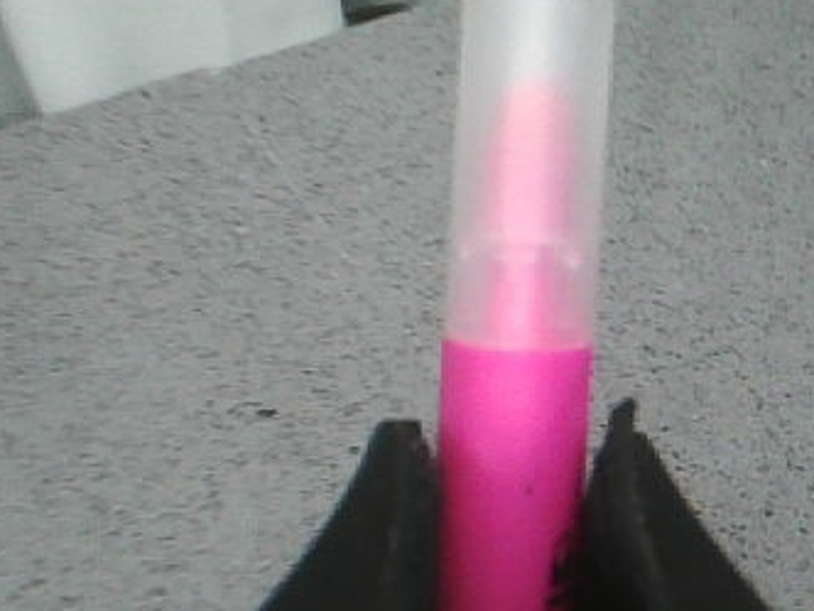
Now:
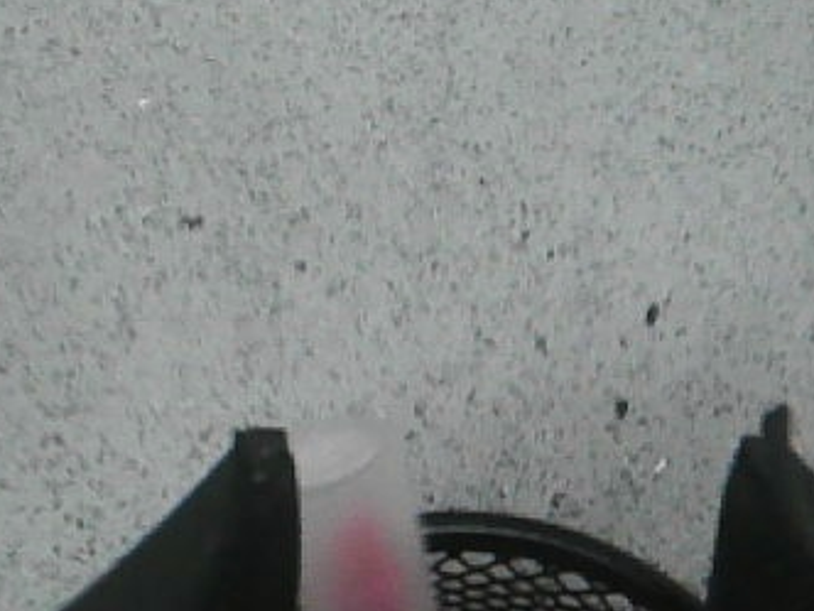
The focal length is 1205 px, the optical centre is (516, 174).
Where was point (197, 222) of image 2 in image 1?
[271, 413]
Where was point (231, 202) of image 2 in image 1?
[298, 397]
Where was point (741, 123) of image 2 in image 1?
[710, 334]
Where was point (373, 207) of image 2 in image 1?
[411, 401]
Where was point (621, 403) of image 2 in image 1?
hidden
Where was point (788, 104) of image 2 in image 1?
[748, 318]
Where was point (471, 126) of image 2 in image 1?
hidden
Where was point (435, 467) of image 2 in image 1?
out of view
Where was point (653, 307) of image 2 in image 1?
hidden
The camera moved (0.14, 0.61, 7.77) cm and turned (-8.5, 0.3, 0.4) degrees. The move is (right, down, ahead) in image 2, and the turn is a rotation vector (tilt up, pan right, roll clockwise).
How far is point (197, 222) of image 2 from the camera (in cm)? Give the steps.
In image 1: (271, 413)
Lens distortion: small
Corrected for the turn = (271, 413) rotated by (8.5, -0.3, -0.4) degrees = (270, 233)
Disparity in x = 270 - 197 = 73 px
Pixels from centre = 270 - 516 = -246 px
Depth = (focal length · move right - pixels from centre · move ahead) / disparity = (1205 · 0.14 - (-246) · 7.77) / 73 = (168.7 - (-1911.42)) / 73 = 2080.12 / 73 = 28.5 cm
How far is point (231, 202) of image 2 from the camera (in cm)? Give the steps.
In image 1: (298, 397)
Lens distortion: small
Corrected for the turn = (298, 397) rotated by (8.5, -0.3, -0.4) degrees = (296, 217)
Disparity in x = 296 - 231 = 65 px
Pixels from centre = 296 - 516 = -220 px
Depth = (focal length · move right - pixels from centre · move ahead) / disparity = (1205 · 0.14 - (-220) · 7.77) / 65 = (168.7 - (-1709.4)) / 65 = 1878.1 / 65 = 28.9 cm
